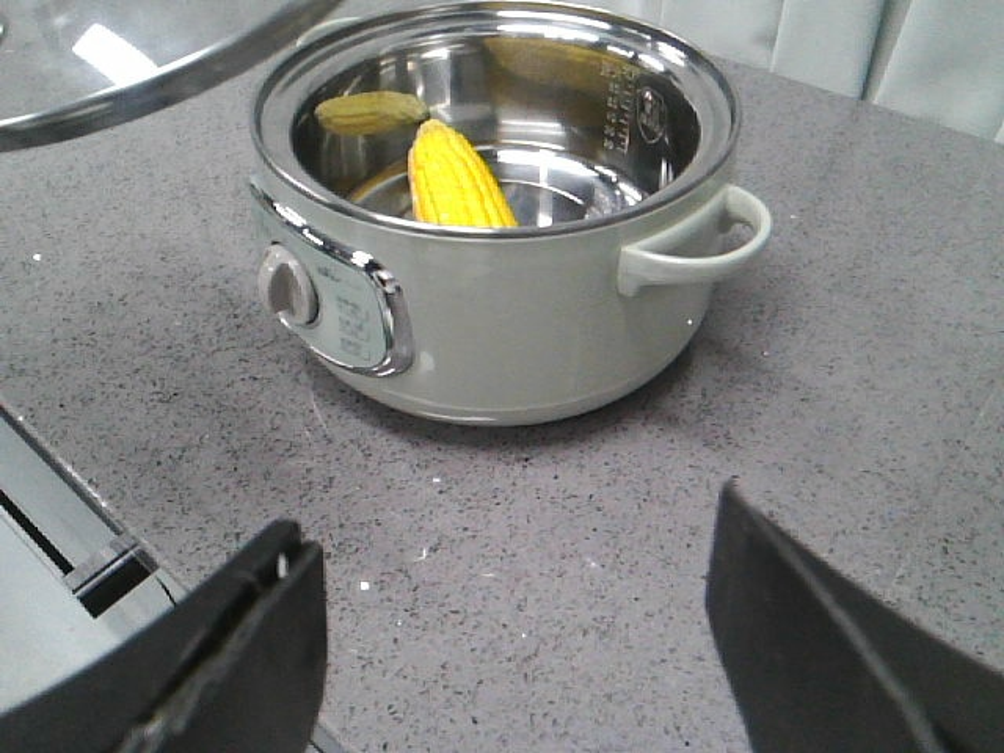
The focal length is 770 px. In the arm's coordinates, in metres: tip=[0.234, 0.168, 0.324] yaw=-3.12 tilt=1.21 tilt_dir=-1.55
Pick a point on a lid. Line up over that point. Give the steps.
Lid: at (88, 66)
Going straight down, the gripper lands: below the picture
Gap right in the picture ≈ -0.131 m
Gap up in the picture ≈ 0.178 m
Picture right, in the arm's axes = (cos(yaw), sin(yaw)) = (cos(-3.12), sin(-3.12)) = (-1.000, -0.022)
Picture up, in the arm's axes = (-sin(yaw), cos(yaw)) = (0.022, -1.000)
Move = gap right · picture right + gap up · picture up = -0.131 · (-1.000, -0.022) + 0.178 · (0.022, -1.000) = (0.135, -0.175) m
Goal = tip + move = (0.234, 0.168) + (0.135, -0.175) = (0.369, -0.007) m
Length of the move = √(0.135² + (-0.175)²) = 0.221 m
Lined up before the move (within 0.02 m)? 0.221 ≥ 0.02, so no
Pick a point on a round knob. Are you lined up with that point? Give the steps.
Round knob: at (287, 291)
Going straight down, the gripper lands: below the picture
Gap right in the picture ≈ -0.102 m
Gap up in the picture ≈ 0.221 m
Picture right, in the arm's axes = (cos(yaw), sin(yaw)) = (cos(-3.12), sin(-3.12)) = (-1.000, -0.022)
Picture up, in the arm's axes = (-sin(yaw), cos(yaw)) = (0.022, -1.000)
Move = gap right · picture right + gap up · picture up = -0.102 · (-1.000, -0.022) + 0.221 · (0.022, -1.000) = (0.107, -0.219) m
Goal = tip + move = (0.234, 0.168) + (0.107, -0.219) = (0.341, -0.051) m
Length of the move = √(0.107² + (-0.219)²) = 0.244 m
Lined up (within 0.02 m)? 0.244 ≥ 0.02, so no
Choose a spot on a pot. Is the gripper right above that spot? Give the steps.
Pot: at (601, 121)
Going straight down, the gripper lands: below the picture
Gap right in the picture ≈ 0.057 m
Gap up in the picture ≈ 0.376 m
Picture right, in the arm's axes = (cos(yaw), sin(yaw)) = (cos(-3.12), sin(-3.12)) = (-1.000, -0.022)
Picture up, in the arm's axes = (-sin(yaw), cos(yaw)) = (0.022, -1.000)
Move = gap right · picture right + gap up · picture up = 0.057 · (-1.000, -0.022) + 0.376 · (0.022, -1.000) = (-0.049, -0.377) m
Goal = tip + move = (0.234, 0.168) + (-0.049, -0.377) = (0.185, -0.209) m
Length of the move = √((-0.049)² + (-0.377)²) = 0.380 m
Lined up (within 0.02 m)? 0.380 ≥ 0.02, so no
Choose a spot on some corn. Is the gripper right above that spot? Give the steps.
Corn: at (364, 113)
Going straight down, the gripper lands: below the picture
Gap right in the picture ≈ -0.081 m
Gap up in the picture ≈ 0.362 m
Picture right, in the arm's axes = (cos(yaw), sin(yaw)) = (cos(-3.12), sin(-3.12)) = (-1.000, -0.022)
Picture up, in the arm's axes = (-sin(yaw), cos(yaw)) = (0.022, -1.000)
Move = gap right · picture right + gap up · picture up = -0.081 · (-1.000, -0.022) + 0.362 · (0.022, -1.000) = (0.089, -0.360) m
Goal = tip + move = (0.234, 0.168) + (0.089, -0.360) = (0.323, -0.192) m
Length of the move = √(0.089² + (-0.360)²) = 0.371 m
Lined up (within 0.02 m)? 0.371 ≥ 0.02, so no
